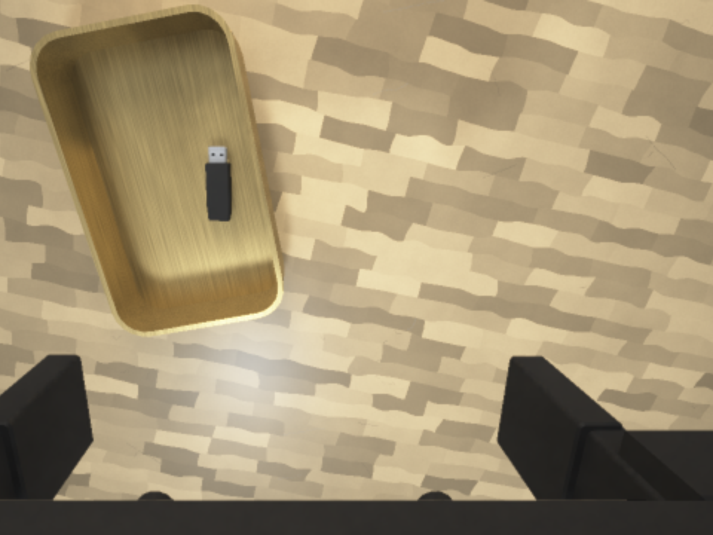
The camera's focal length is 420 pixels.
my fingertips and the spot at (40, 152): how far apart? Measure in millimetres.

164

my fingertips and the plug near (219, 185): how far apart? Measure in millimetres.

108

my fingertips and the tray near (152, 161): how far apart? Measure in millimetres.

130

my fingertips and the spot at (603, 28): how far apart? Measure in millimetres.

199

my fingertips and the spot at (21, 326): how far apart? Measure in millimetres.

175

